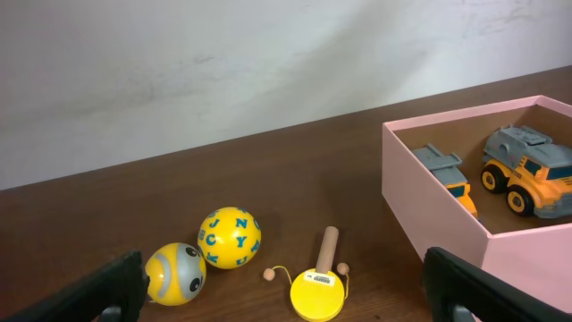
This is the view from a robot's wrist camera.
Question: Depth of the truck located at <527, 170> from the viewer? Give it in centimeters. Tell me briefly.
Answer: Estimated at 29.6 cm.

Question: Can you tell me the distance from the gripper's fingers to the face ball located at <175, 267>? Give it in centimeters. Tell me briefly.
Answer: 20.3 cm in a straight line.

Question: Left/right offset of the truck located at <527, 170> with respect to the end effector? Give it in centimeters. Tell me briefly.
Answer: Around 24.9 cm to the right.

